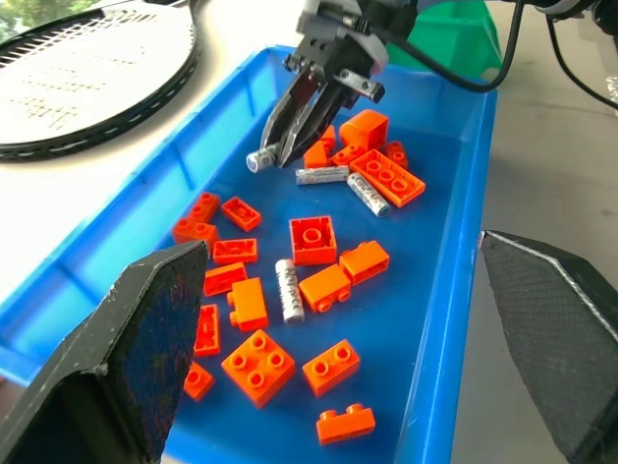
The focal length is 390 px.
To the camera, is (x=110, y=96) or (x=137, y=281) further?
(x=110, y=96)

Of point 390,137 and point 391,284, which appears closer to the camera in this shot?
point 391,284

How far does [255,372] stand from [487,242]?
15.2cm

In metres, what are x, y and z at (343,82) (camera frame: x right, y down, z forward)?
(0.024, -0.104, 0.269)

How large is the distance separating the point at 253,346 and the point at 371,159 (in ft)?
0.637

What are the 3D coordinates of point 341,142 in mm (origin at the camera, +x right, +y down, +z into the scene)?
(30, -83, 359)

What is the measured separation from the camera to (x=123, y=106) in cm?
40.8

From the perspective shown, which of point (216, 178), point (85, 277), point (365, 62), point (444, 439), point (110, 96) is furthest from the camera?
point (110, 96)

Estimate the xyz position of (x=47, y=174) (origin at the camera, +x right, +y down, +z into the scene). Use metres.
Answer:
(-0.241, -0.053, 0.356)

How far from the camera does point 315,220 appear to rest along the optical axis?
0.279 meters

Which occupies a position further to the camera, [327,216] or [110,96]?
[110,96]

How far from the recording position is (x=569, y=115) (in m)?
0.396

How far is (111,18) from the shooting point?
55.0 centimetres

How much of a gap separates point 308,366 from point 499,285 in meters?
0.144

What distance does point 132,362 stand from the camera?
6.0 centimetres

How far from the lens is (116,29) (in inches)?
20.94

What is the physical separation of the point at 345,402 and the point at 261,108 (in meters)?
0.290

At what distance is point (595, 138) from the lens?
14.68 inches

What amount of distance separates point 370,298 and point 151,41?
45.7 centimetres

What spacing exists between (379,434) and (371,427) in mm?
14

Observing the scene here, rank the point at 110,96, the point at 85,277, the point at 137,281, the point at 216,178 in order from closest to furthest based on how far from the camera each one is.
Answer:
the point at 137,281
the point at 85,277
the point at 216,178
the point at 110,96

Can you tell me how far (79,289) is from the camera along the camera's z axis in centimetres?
23.6

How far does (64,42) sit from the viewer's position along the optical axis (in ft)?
1.657
